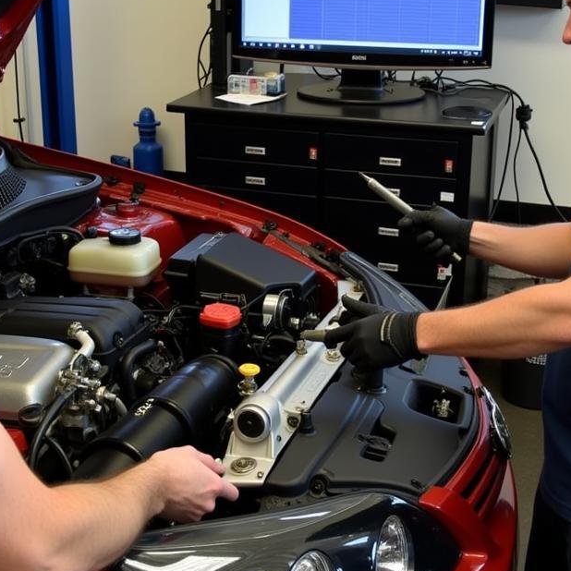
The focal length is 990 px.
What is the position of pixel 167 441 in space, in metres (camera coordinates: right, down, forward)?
(-0.18, 0.24, 1.50)

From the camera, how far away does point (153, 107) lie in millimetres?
4772

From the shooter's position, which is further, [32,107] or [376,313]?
[32,107]

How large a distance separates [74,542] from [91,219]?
1274 mm

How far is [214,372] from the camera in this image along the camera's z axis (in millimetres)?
1675

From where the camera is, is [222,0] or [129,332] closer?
[129,332]

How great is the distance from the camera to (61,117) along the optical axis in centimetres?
413

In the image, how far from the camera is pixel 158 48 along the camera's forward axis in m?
4.65

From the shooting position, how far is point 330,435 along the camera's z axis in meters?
1.60

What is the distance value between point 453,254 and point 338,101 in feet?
4.86

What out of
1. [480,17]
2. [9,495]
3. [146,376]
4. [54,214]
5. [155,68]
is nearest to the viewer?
[9,495]

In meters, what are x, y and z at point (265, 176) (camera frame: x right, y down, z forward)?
(-0.07, -0.39, 3.54)

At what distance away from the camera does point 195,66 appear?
15.1 feet

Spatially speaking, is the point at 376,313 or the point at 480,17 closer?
the point at 376,313

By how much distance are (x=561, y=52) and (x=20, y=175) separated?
2513 millimetres

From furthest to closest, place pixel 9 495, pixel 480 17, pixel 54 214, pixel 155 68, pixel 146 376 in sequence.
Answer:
pixel 155 68
pixel 480 17
pixel 54 214
pixel 146 376
pixel 9 495

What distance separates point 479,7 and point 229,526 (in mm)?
2540

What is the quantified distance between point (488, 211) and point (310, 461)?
2.68 meters

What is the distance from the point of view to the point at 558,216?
13.6 feet

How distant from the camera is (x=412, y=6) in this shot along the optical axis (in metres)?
3.48

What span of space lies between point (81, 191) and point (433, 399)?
910mm

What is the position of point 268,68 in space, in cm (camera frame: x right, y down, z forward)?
(-7, -92, 419)

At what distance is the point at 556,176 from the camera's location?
4.13 metres
